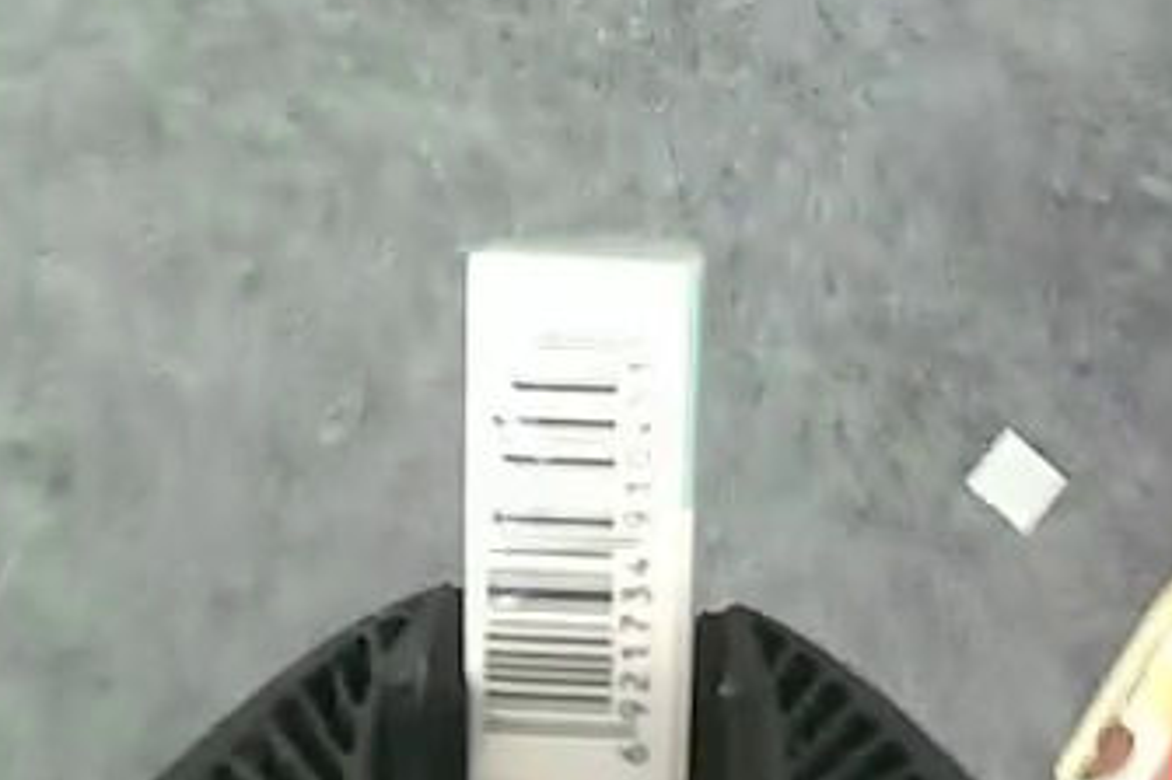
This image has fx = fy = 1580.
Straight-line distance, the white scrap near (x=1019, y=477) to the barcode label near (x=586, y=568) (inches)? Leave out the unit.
6.2
